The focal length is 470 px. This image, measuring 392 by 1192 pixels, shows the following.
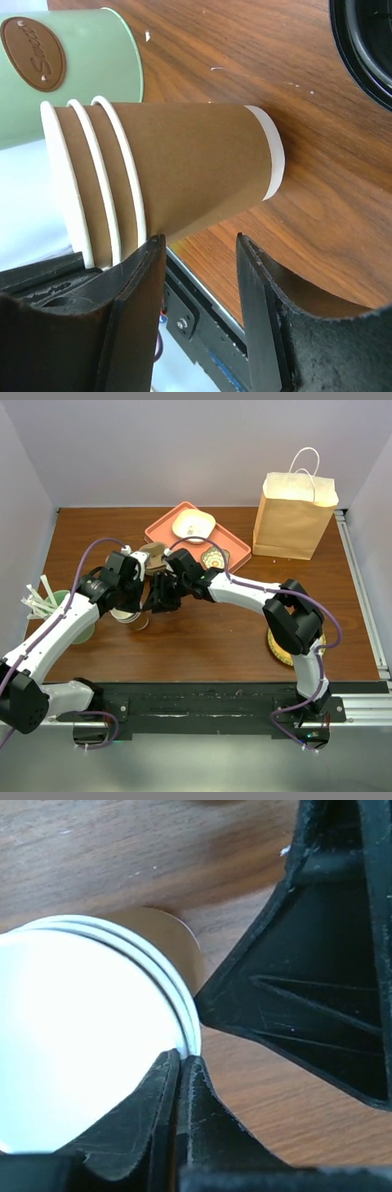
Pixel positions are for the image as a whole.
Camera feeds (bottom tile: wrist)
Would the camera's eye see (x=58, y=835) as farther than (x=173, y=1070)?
Yes

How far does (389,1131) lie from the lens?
31.2 cm

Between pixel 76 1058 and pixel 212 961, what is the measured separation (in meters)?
0.14

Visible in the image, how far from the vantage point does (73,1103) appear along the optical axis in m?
0.16

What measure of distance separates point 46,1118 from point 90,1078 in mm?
22

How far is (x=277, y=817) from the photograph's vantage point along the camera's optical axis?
251 millimetres

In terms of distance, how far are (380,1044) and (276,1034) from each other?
36 millimetres

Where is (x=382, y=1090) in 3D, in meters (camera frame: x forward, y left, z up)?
(0.119, -0.048, -0.024)

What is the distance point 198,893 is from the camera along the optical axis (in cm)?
26.2

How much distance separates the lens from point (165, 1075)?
0.393 ft

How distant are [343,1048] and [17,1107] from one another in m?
0.11

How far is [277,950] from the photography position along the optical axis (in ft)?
0.43

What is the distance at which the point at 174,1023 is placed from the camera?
13.9 cm

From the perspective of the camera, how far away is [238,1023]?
16.0 cm

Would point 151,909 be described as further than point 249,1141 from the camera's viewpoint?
Yes

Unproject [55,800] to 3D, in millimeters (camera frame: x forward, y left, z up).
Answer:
(245, 74, 103)

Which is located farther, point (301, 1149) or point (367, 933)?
point (301, 1149)

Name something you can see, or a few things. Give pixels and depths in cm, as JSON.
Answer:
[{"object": "top cup", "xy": [50, 1047], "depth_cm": 15.4}]
